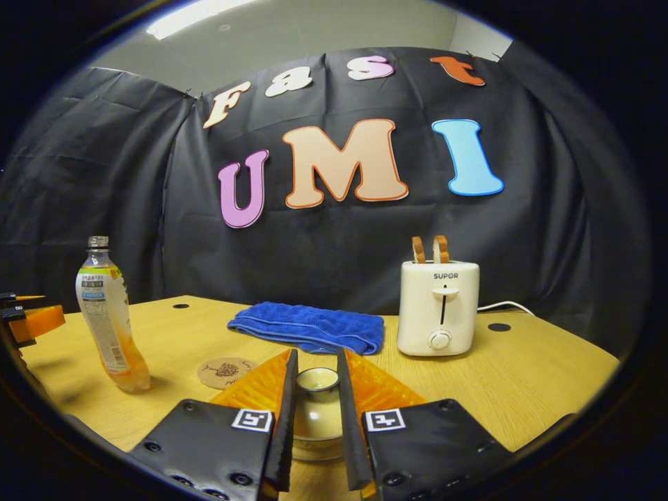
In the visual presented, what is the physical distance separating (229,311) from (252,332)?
0.23 metres

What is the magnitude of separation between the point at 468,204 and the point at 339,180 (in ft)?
1.31

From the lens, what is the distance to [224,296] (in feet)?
2.71

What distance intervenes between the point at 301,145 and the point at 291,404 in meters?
0.78

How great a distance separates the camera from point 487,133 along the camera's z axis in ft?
1.67

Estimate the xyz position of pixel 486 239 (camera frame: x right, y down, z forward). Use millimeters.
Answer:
(432, -37, 525)

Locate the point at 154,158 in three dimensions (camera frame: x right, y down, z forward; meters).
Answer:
(-0.859, -0.520, 0.732)

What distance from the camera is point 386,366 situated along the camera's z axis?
0.30 metres

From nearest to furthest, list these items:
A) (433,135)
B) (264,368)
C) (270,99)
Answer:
(264,368)
(433,135)
(270,99)

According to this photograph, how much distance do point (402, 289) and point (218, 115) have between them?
122.5cm

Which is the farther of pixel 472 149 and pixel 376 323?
pixel 472 149

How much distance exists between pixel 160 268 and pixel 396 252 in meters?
0.98

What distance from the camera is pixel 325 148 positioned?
0.66 meters

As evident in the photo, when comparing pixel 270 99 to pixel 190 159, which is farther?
pixel 190 159

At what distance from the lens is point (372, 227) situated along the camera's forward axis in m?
0.65

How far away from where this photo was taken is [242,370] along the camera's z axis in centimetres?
26.6

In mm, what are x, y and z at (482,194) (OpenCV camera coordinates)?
(437, -187, 533)

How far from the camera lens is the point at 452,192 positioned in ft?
1.87

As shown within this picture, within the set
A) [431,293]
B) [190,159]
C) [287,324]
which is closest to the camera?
[431,293]

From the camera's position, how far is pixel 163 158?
78.3 cm

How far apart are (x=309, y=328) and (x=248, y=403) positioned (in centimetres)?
34.7

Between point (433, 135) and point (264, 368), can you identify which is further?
point (433, 135)

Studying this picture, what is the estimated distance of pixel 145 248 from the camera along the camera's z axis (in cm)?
72.9
